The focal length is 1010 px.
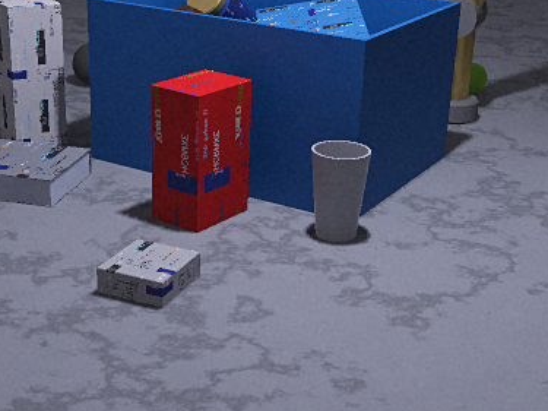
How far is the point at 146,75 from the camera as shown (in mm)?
1310

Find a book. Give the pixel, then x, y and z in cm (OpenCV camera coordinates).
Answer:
(3, 170), at (-33.3, -4.3, 124.2)

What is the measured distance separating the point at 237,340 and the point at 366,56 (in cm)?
38.4

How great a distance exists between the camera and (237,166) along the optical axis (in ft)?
3.949

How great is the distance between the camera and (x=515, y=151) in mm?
1500

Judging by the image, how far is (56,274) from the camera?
1057 millimetres

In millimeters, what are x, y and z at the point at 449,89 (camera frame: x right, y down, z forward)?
(243, -160, 1418)

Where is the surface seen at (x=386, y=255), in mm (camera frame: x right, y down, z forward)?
(126, 56, 1136)

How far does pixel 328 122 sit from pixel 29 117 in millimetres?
460

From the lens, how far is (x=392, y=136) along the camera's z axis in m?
1.272

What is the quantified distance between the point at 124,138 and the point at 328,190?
0.351 m

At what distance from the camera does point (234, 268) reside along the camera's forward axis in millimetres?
1088

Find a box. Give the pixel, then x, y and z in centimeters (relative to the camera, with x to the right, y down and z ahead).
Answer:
(200, 148), at (-8.2, -6.4, 113.8)

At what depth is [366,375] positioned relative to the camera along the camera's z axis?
893 millimetres

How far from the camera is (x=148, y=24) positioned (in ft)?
4.213
